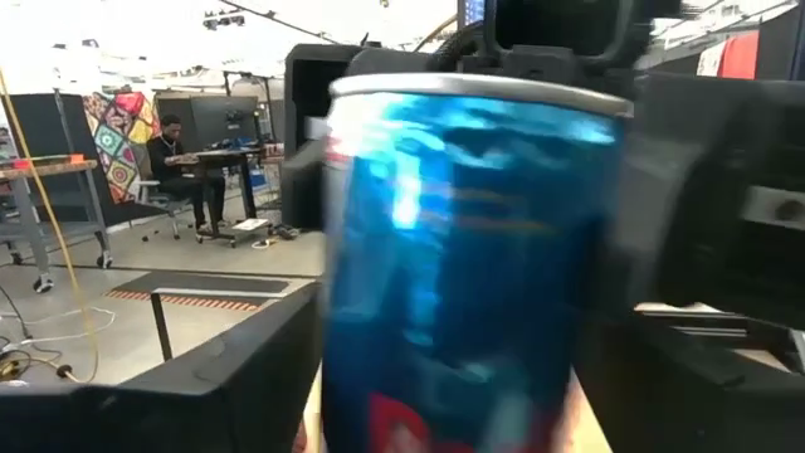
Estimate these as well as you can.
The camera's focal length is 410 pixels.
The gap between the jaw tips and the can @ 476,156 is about 2.5 in.
